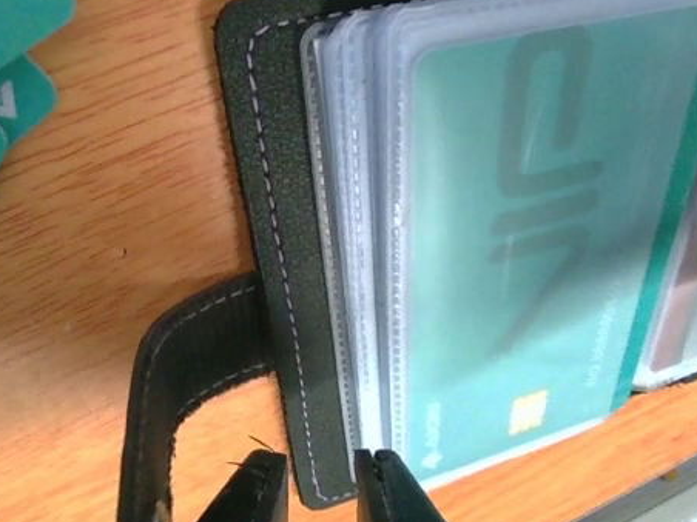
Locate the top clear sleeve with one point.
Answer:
(370,211)

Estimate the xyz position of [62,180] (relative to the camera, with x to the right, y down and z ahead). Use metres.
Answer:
(-0.038, -0.011, 0.079)

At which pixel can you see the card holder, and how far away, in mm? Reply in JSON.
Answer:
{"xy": [270, 211], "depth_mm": 89}

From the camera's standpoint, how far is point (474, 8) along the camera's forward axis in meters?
0.077

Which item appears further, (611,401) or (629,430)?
(629,430)

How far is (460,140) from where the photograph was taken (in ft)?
0.278

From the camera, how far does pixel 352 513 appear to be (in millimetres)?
142

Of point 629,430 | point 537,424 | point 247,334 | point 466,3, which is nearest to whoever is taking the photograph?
point 466,3

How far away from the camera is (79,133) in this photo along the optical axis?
0.077 metres

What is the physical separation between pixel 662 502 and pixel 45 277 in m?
0.227

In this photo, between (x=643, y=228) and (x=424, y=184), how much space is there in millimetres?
47

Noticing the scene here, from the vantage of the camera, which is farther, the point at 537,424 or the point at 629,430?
the point at 629,430

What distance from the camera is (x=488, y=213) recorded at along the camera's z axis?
0.093 metres

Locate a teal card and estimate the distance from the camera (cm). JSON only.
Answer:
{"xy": [540, 211], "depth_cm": 9.7}

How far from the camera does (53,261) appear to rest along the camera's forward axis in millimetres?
84

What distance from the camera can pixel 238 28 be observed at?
0.075 m

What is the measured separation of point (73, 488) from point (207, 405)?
0.028m

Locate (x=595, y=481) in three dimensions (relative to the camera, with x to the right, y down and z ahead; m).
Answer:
(0.073, 0.065, 0.180)

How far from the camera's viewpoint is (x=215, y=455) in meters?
0.115

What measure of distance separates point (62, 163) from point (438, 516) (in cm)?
6.5
